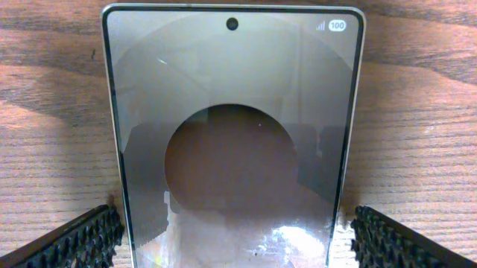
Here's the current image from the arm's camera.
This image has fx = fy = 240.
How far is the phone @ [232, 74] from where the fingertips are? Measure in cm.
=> Looks like 5.6 cm.
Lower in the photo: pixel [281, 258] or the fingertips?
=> In the photo, pixel [281, 258] appears lower than the fingertips.
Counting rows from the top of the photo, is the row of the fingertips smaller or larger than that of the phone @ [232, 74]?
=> The row number is larger for the fingertips.
